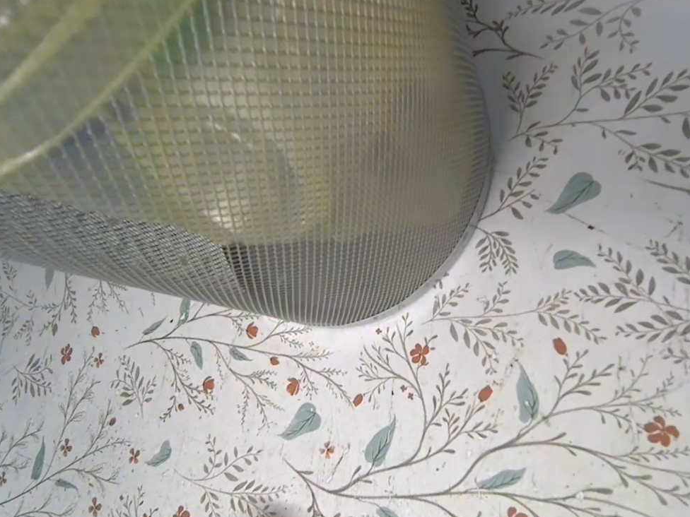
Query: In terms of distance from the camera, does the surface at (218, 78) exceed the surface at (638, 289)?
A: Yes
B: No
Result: B
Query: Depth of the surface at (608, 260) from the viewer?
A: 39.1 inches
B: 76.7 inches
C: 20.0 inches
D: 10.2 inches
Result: D
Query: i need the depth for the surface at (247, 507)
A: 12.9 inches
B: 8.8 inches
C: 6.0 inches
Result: A
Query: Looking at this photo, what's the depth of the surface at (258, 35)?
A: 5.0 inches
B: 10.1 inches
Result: A
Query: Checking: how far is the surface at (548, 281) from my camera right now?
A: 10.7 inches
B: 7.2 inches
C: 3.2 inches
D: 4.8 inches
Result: A
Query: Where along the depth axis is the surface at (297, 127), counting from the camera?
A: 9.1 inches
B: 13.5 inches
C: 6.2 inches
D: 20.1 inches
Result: C
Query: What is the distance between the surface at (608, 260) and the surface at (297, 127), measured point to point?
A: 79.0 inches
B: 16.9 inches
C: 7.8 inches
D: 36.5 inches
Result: C
